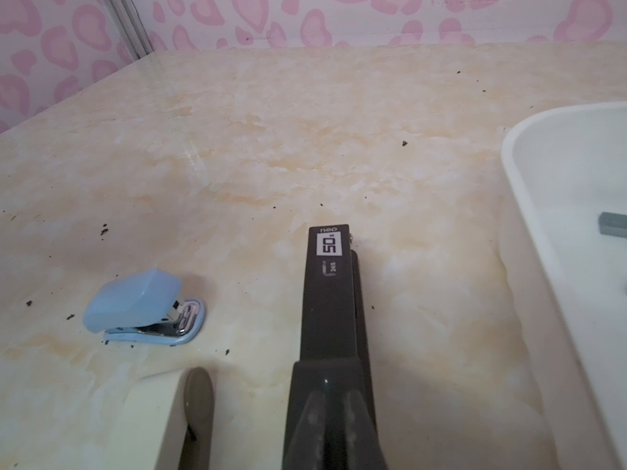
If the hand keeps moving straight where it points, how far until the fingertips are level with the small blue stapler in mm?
roughly 64 mm

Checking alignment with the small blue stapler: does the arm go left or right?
left

